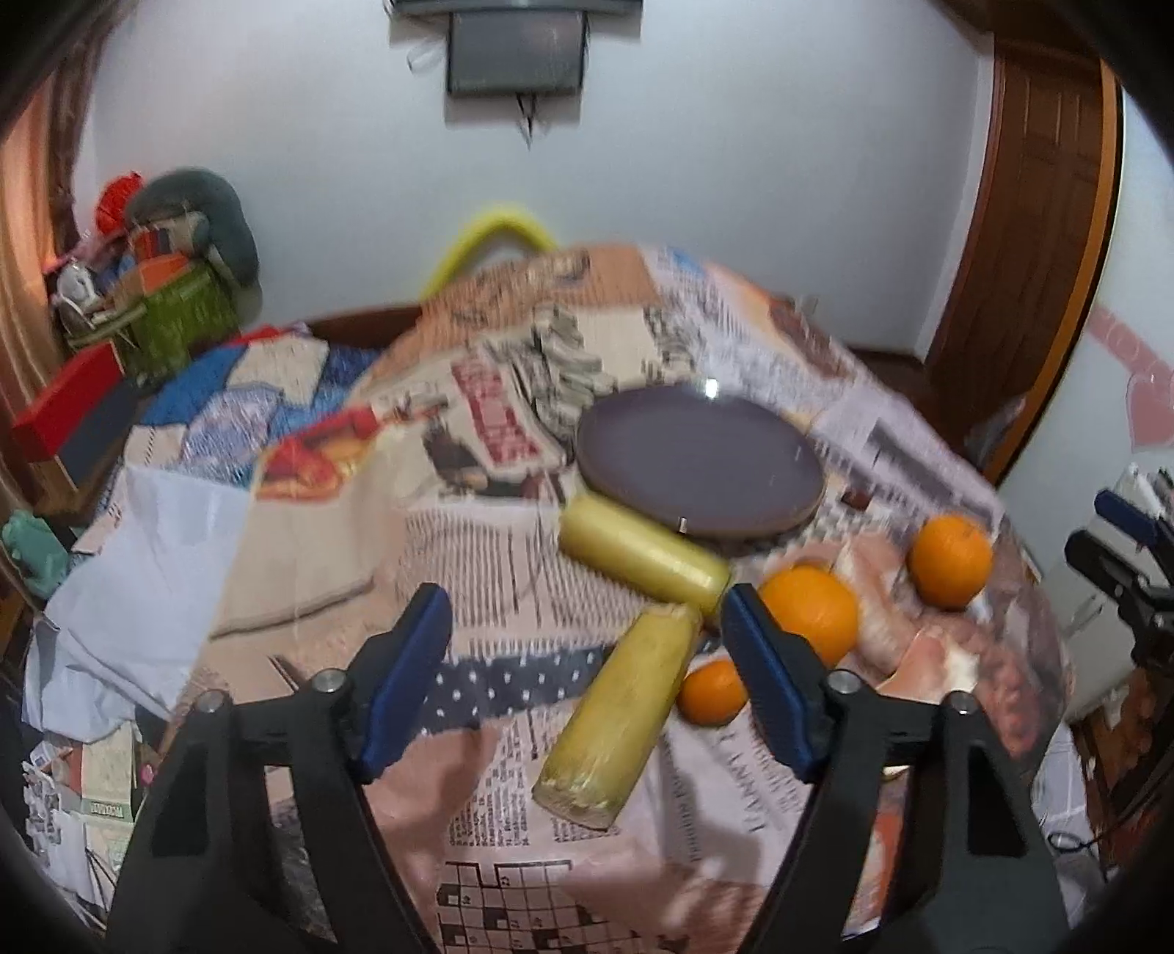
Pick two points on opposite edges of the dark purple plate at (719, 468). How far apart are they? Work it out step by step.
Actual span ≈ 18.8 cm
Opposite edges: (577, 429), (821, 495)
Span in the image = √((821 − 577)² + (495 − 429)²) = 253 px
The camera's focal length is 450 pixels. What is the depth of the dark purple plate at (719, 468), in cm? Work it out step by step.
Distance = focal length × actual span ÷ span in the image = 450 × 18.8 ÷ 253 = 33.4 cm
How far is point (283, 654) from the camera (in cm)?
20.8
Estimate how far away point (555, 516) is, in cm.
28.5
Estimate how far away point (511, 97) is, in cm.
100.2
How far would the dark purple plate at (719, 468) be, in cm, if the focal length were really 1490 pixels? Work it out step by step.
Distance = focal length × actual span ÷ span in the image = 1490 × 18.8 ÷ 253 = 110.7 cm
